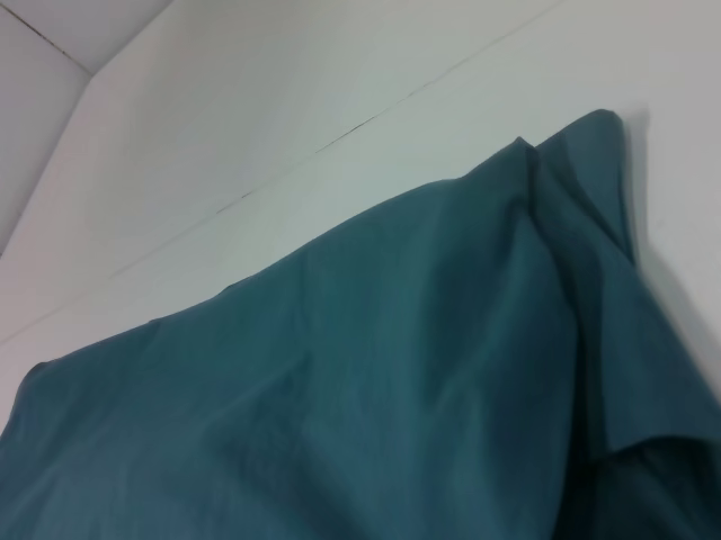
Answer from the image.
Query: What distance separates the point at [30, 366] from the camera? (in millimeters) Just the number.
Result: 651
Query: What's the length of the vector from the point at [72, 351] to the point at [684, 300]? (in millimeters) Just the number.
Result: 516
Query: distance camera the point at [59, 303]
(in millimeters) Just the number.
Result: 692
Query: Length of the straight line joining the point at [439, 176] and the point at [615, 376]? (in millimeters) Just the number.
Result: 170
